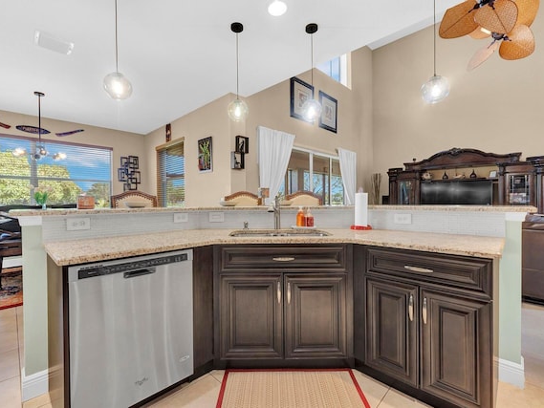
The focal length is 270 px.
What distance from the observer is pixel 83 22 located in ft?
7.78

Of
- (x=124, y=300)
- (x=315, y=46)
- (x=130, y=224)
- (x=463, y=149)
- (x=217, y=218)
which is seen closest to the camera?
(x=124, y=300)

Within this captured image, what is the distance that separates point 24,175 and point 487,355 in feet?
21.6

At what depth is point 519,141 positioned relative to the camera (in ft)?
18.3

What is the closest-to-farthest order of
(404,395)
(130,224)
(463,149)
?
(404,395), (130,224), (463,149)

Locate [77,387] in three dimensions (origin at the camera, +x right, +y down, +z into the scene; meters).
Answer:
(-0.88, 0.83, 1.21)

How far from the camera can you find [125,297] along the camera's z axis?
134cm

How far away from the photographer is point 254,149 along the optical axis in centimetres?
438

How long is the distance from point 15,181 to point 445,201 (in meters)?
8.38

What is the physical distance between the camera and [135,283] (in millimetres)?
1371

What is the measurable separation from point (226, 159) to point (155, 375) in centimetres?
313

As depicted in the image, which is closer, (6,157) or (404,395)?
(404,395)

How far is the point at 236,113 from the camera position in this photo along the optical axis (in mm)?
2783

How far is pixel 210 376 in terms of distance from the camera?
174cm

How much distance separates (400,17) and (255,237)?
2298 millimetres

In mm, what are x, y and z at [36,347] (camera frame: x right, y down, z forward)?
(-1397, 851, 1578)

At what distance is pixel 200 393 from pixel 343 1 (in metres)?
2.99

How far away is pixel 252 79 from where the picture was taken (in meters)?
3.60

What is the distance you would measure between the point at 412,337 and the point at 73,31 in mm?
3634

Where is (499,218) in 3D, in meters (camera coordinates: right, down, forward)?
(1.41, 0.09, 1.72)

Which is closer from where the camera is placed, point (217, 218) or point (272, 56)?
point (217, 218)

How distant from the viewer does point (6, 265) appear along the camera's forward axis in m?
4.41

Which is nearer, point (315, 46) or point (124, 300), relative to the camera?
point (124, 300)
